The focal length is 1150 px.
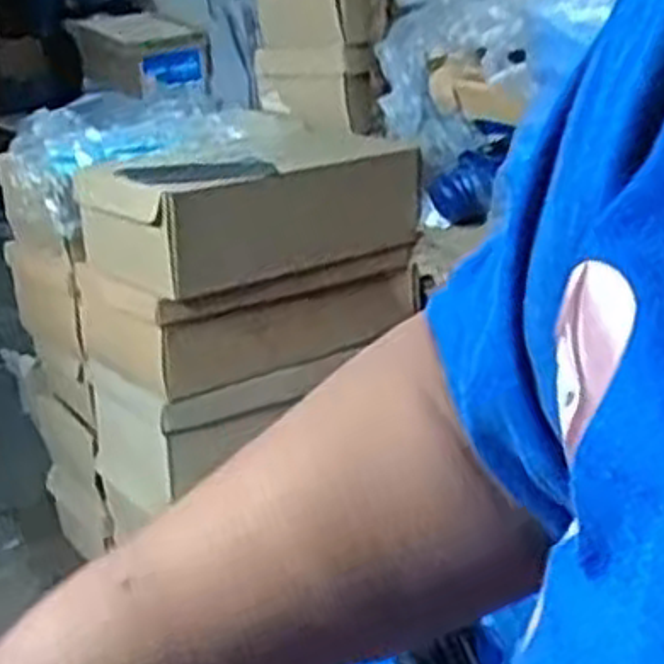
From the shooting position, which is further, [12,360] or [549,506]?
[12,360]

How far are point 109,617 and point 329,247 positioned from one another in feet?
2.709

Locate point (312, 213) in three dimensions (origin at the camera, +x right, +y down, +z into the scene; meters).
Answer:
(-0.019, -0.115, 1.126)

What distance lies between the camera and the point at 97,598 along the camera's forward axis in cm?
34.8

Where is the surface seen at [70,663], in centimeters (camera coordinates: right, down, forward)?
(-7.8, 9.9, 33.8)

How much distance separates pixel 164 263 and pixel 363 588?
2.298ft

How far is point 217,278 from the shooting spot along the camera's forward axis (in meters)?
1.069

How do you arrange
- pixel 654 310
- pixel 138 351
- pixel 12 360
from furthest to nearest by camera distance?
pixel 12 360 → pixel 138 351 → pixel 654 310

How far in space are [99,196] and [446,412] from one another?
28.86 inches

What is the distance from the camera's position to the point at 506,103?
3.512ft

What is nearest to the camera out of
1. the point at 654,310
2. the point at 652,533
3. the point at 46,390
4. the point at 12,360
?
the point at 652,533

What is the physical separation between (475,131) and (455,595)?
3.083ft

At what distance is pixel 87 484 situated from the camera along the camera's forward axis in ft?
4.233

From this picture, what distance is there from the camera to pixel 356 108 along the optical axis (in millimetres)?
1301

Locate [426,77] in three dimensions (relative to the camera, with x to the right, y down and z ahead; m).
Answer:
(0.096, -0.261, 1.193)

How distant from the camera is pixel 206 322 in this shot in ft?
3.553

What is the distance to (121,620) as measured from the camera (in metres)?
0.343

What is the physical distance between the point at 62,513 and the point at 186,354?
0.414 meters

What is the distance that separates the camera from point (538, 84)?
859 millimetres

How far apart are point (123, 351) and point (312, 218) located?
0.227 m

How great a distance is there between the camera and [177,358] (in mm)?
1077

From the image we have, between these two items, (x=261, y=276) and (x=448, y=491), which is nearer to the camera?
(x=448, y=491)

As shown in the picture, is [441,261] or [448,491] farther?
[441,261]
